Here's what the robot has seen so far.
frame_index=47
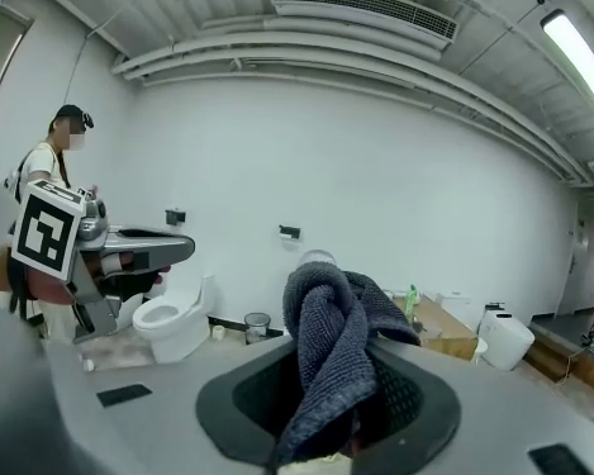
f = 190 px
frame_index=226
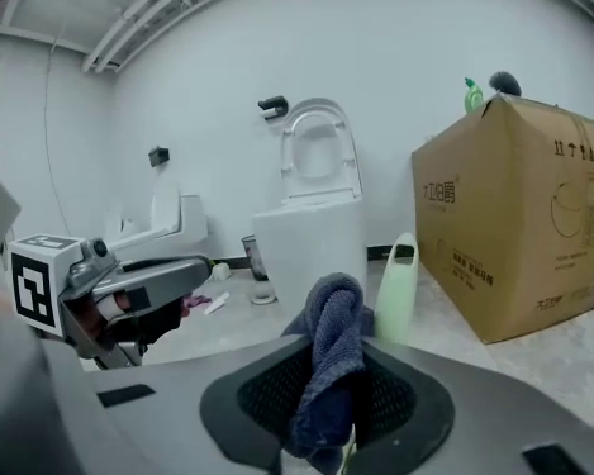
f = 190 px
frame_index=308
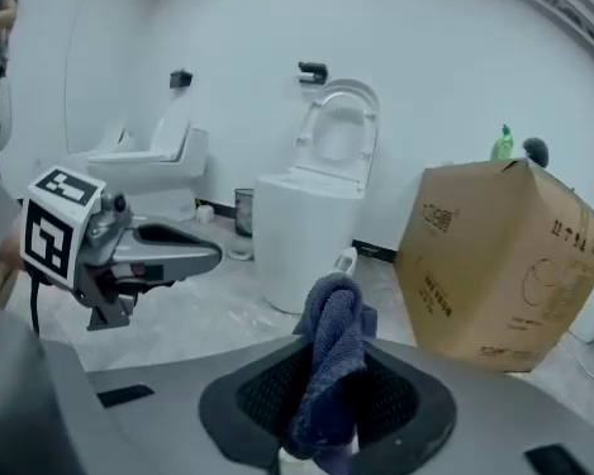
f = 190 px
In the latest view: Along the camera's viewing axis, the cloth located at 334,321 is 0.3 feet out.
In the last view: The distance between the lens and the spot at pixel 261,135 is 3.9 feet.
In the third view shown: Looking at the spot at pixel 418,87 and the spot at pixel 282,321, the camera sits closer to the spot at pixel 282,321.
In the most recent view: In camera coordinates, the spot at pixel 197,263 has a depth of 0.6 feet.
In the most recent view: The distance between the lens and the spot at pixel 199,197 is 4.9 feet.
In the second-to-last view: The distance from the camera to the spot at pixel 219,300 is 3.2 feet.
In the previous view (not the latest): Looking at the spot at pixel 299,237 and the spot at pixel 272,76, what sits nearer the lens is the spot at pixel 299,237.
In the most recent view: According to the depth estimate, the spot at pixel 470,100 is 2.3 feet from the camera.
